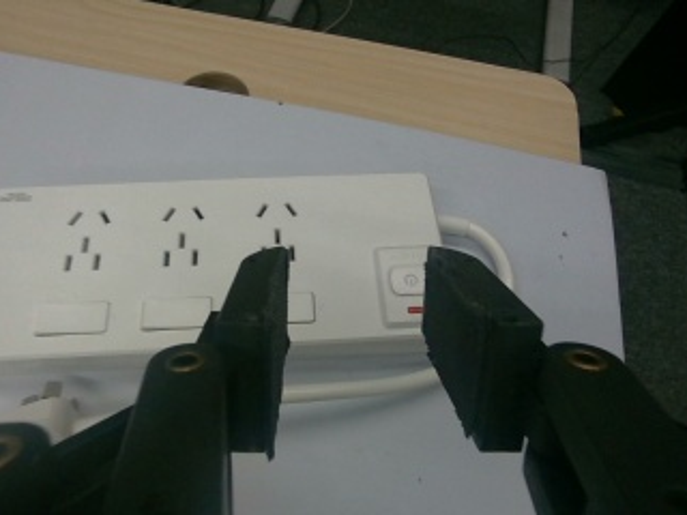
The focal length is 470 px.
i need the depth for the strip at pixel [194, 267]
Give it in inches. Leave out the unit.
8.1
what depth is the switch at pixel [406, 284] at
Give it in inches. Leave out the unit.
8.2
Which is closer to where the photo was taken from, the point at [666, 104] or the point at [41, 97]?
point at [41, 97]
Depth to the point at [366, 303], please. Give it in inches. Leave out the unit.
8.1
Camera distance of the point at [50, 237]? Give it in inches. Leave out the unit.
8.1
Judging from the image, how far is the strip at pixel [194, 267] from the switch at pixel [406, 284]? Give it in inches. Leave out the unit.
3.8
